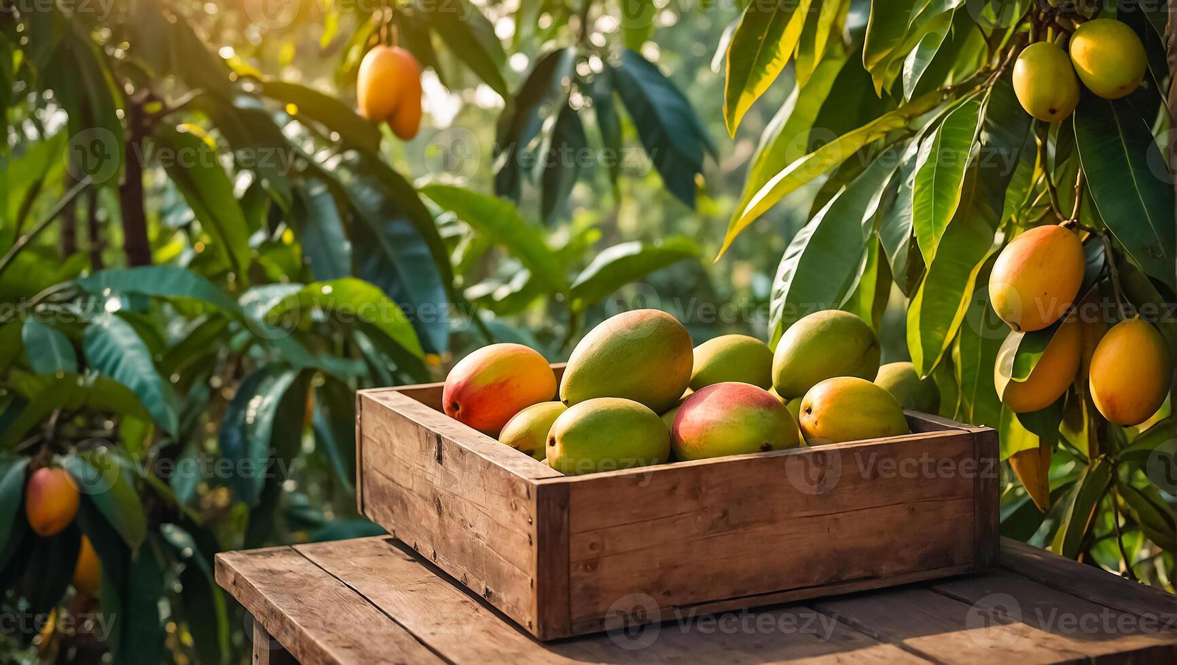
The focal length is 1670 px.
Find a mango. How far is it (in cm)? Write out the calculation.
Pixel: (631, 362)
Edges: (560, 381), (691, 349)
Span in pixels = √((691 - 560)² + (381 - 349)²) = 135 px
True span ≈ 11.2 cm
Depth = focal length × true span / span in pixels = 1670 × 11.2 / 135 = 138.5 cm
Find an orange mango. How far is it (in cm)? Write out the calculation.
Pixel: (731, 423)
Edges: (671, 429), (792, 418)
Span in pixels = √((792 - 671)² + (429 - 418)²) = 121 px
True span ≈ 9.6 cm
Depth = focal length × true span / span in pixels = 1670 × 9.6 / 121 = 132.5 cm
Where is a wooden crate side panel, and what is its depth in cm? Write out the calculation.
Pixel: (770, 524)
Edges: (568, 556), (971, 496)
Span in pixels = √((971 - 568)² + (556 - 496)²) = 407 px
True span ≈ 31.8 cm
Depth = focal length × true span / span in pixels = 1670 × 31.8 / 407 = 130.5 cm
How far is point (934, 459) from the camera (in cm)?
135.5
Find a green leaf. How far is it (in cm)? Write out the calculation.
Pixel: (823, 161)
Edges: (717, 258), (936, 93)
Span in pixels = √((936 - 717)² + (258 - 93)²) = 274 px
True span ≈ 25.2 cm
Depth = focal length × true span / span in pixels = 1670 × 25.2 / 274 = 153.6 cm
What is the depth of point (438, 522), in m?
1.385
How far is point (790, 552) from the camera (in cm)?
131.1
